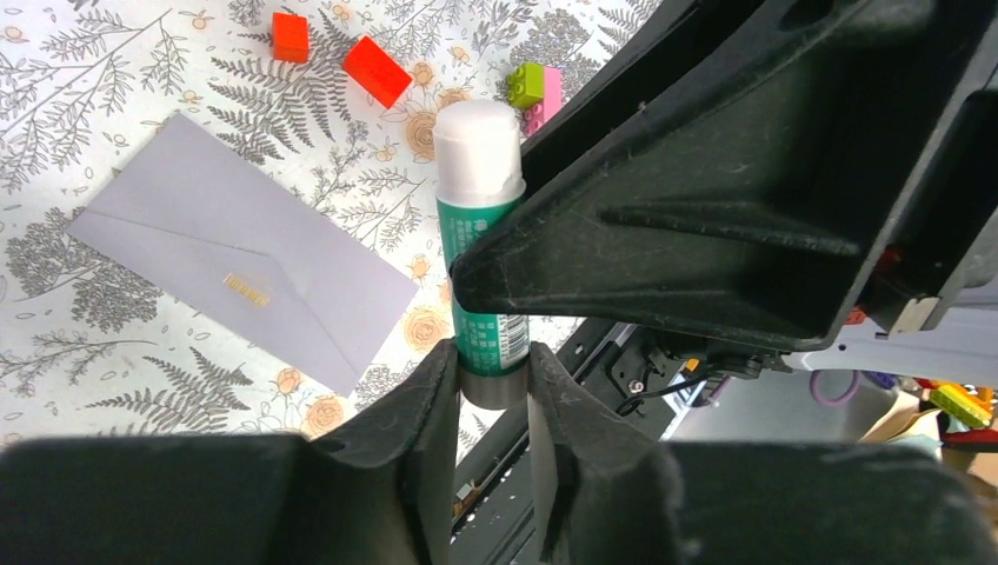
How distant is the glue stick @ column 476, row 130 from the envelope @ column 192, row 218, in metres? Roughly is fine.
0.34 metres.
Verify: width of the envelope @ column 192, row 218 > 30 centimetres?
No.
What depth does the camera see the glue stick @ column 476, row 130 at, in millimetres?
97 millimetres.
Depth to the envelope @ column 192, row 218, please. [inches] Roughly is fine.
14 inches.
